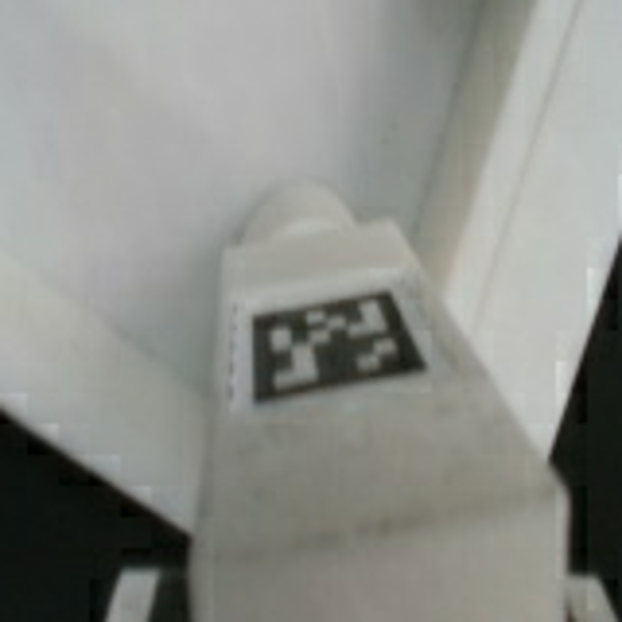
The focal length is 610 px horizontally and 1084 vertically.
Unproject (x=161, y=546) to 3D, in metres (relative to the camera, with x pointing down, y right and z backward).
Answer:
(0.032, -0.036, -0.147)

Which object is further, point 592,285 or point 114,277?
point 114,277

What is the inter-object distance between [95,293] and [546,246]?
94 mm

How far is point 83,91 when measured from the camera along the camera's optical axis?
130mm

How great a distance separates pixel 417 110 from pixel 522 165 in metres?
0.029

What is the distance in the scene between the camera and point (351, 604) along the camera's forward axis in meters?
0.060

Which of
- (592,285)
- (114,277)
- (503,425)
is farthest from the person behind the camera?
(114,277)

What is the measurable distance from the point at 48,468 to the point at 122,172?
4.3 centimetres

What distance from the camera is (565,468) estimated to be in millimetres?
152

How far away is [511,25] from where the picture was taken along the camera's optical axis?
0.114 metres

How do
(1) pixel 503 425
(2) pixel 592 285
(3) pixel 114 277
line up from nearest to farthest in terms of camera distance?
(1) pixel 503 425 < (2) pixel 592 285 < (3) pixel 114 277

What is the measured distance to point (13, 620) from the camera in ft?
0.483

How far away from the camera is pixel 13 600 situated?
14.7cm

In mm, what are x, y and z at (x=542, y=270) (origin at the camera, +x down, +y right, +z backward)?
(-4, 43, -115)

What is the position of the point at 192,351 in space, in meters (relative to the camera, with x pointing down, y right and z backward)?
(0.005, -0.027, -0.140)

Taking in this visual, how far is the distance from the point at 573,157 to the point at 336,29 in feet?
0.165

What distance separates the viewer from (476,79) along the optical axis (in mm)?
126

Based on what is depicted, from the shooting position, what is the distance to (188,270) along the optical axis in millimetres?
137

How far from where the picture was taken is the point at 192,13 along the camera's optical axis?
0.129 metres

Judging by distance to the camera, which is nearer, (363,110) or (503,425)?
(503,425)

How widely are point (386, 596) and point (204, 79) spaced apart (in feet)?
0.291

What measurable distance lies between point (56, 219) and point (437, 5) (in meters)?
0.086
